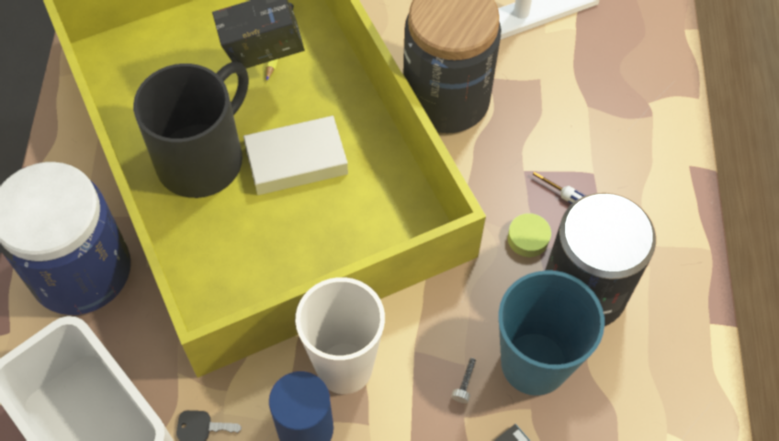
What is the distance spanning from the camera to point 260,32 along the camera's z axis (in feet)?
2.817

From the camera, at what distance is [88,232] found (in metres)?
0.784

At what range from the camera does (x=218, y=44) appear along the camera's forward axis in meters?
0.999

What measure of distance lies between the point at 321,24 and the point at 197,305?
31.6 centimetres

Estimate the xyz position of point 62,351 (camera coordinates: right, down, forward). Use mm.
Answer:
(-260, 104, 816)

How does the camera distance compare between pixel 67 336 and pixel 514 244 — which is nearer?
pixel 67 336

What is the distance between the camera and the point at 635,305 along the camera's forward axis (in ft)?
2.870

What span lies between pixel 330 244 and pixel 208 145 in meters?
0.136

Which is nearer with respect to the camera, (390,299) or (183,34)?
(390,299)

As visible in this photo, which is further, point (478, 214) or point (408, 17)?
point (408, 17)

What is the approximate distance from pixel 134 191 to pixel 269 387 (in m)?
0.224

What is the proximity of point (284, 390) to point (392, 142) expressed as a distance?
28.3cm

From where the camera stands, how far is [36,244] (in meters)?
0.769

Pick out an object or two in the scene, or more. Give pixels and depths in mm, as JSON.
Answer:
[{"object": "cup", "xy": [341, 331], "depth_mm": 834}, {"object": "jar", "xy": [452, 59], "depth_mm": 855}]

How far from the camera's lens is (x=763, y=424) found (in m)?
1.009

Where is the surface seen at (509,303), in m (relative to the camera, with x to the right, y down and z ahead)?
(0.092, 0.064, 0.788)

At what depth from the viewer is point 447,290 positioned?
0.880m

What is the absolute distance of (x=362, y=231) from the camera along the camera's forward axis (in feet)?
2.963
